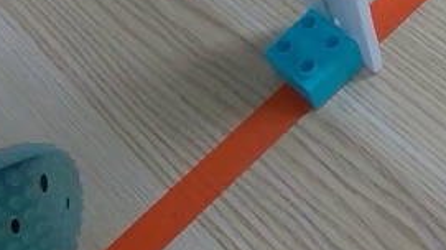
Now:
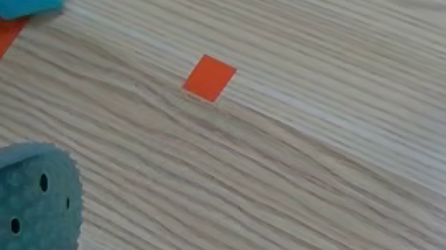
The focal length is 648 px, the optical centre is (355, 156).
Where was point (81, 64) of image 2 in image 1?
[358, 178]
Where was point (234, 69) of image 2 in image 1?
out of view
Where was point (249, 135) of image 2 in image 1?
out of view
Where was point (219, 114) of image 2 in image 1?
out of view
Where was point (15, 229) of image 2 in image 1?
on the gripper
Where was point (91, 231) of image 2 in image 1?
out of view
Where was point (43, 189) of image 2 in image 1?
on the gripper
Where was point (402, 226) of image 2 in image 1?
out of view
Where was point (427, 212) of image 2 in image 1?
out of view
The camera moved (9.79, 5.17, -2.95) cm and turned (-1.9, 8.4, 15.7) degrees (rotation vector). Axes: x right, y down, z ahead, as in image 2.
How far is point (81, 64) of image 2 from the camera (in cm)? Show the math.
Same point in image 1: (358, 178)
Lens distortion: small
Without the rotation = (358, 178) rotated by (1.9, -8.4, -15.7) degrees = (267, 168)
Shift in x = 267 - 81 = 186 px
Pixels from centre = 267 - 355 = -88 px
Depth = (focal length * move right - pixels from centre * move ahead) / shift = (648 * 9.79 - (-88) * (-2.95)) / 186 = (6343.92 - 259.6) / 186 = 6084.32 / 186 = 32.7 cm
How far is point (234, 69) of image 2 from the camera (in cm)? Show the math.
Same point in image 1: out of view, so can't triangulate
Depth by eye: about 31.4 cm
